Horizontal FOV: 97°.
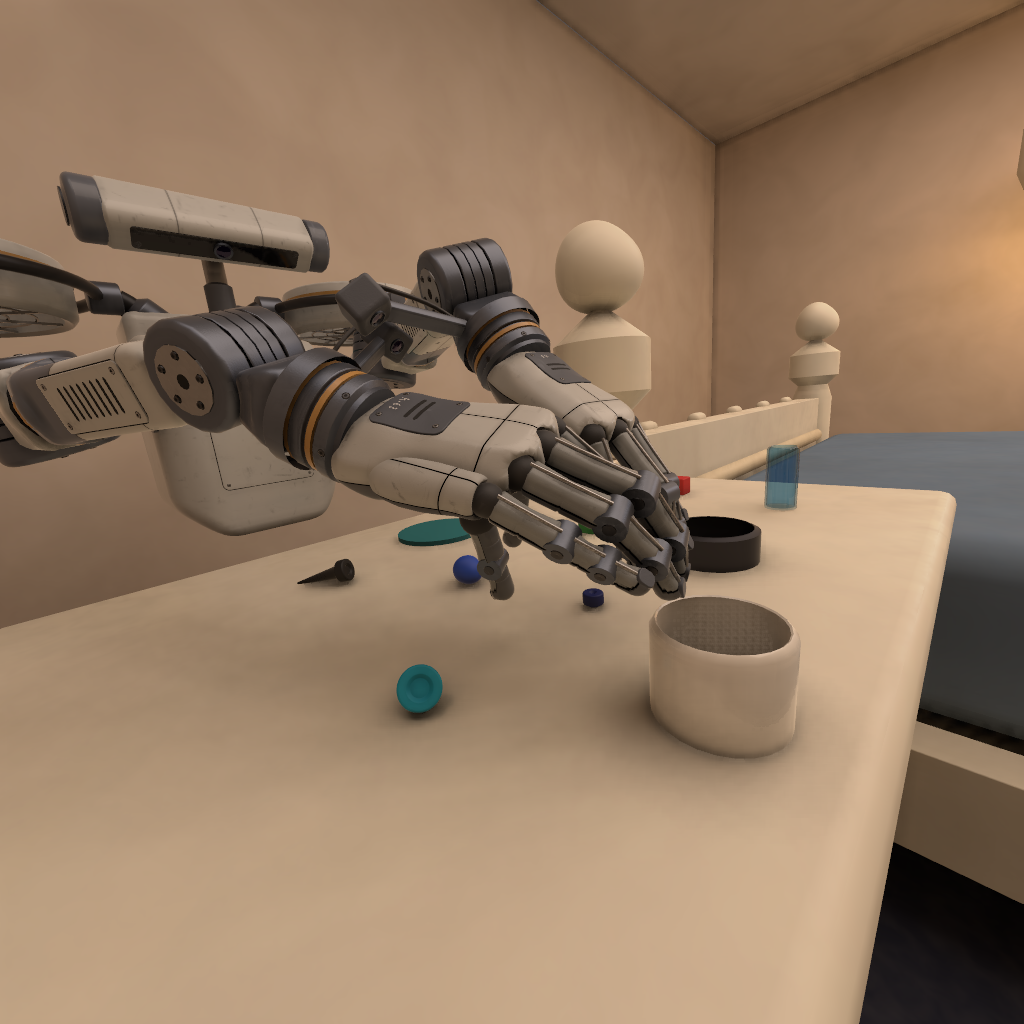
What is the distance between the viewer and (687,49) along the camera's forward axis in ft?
7.961

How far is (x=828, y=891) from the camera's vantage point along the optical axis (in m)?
0.143

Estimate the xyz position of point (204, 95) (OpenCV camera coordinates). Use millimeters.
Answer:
(-864, -1170, 1255)

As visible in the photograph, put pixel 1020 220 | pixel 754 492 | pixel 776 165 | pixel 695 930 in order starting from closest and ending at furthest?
1. pixel 695 930
2. pixel 754 492
3. pixel 1020 220
4. pixel 776 165

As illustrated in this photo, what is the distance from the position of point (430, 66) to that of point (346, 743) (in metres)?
2.375

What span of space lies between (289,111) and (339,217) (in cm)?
29.7

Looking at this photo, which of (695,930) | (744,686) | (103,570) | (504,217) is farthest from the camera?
(504,217)

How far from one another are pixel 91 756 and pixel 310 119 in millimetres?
1904

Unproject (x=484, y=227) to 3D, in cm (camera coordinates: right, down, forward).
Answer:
(-12.2, -126.1, 197.9)

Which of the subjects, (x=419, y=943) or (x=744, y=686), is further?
(x=744, y=686)

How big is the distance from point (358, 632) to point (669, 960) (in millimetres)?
271

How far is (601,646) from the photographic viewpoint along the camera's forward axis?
0.960 ft

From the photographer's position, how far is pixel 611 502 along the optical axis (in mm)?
187

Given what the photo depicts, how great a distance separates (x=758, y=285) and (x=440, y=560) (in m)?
3.954

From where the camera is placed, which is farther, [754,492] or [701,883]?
[754,492]

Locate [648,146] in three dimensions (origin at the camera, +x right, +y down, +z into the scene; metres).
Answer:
(0.854, -2.287, 2.795)

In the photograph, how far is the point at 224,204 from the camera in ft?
2.032

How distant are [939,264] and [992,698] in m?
3.313

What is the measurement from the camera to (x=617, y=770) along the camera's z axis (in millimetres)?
195

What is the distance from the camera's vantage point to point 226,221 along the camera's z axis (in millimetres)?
608

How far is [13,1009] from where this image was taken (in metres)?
0.131

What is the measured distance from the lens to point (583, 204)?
242.5 cm

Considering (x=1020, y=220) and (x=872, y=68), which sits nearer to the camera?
(x=1020, y=220)
